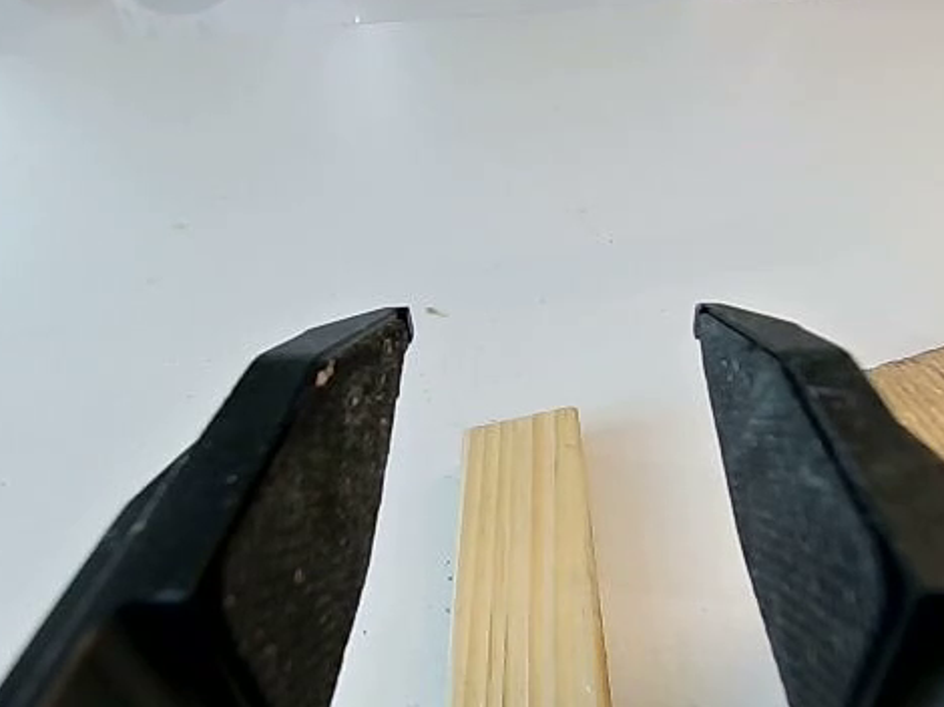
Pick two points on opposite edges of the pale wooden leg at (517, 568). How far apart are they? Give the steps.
Physical size ≈ 3.2 cm
Edges: (458, 568), (593, 568)
Apparent size = 593 - 458 = 135 px
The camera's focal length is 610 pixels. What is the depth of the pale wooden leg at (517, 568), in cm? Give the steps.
Depth = focal length · physical size / apparent size = 610 · 3.2 / 135 = 14.5 cm
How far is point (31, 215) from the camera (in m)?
0.298
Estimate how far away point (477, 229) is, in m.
0.288
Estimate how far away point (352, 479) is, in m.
0.077
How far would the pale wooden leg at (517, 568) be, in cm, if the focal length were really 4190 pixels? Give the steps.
Depth = focal length · physical size / apparent size = 4190 · 3.2 / 135 = 99.3 cm
